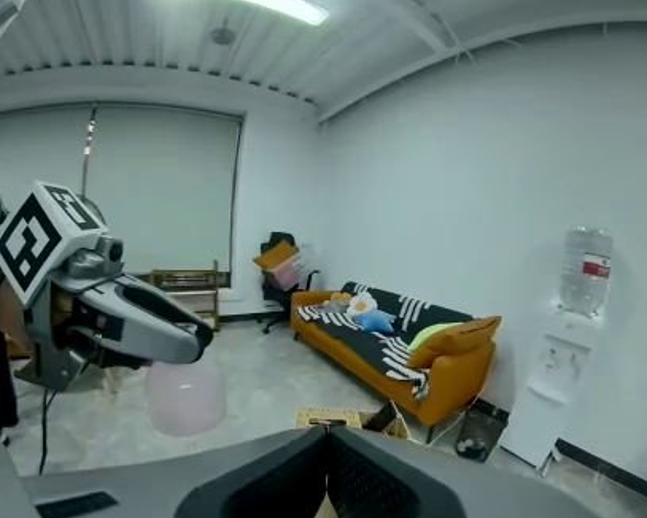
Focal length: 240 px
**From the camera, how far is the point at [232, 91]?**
around 2662 mm

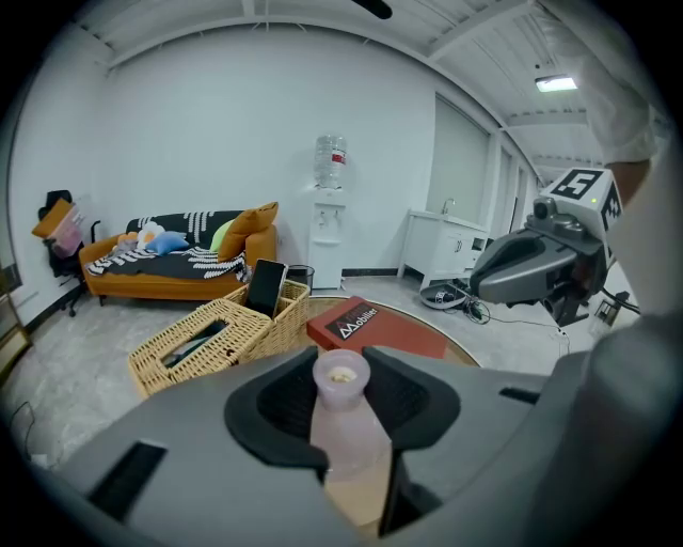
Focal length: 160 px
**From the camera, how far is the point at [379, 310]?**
around 373 mm

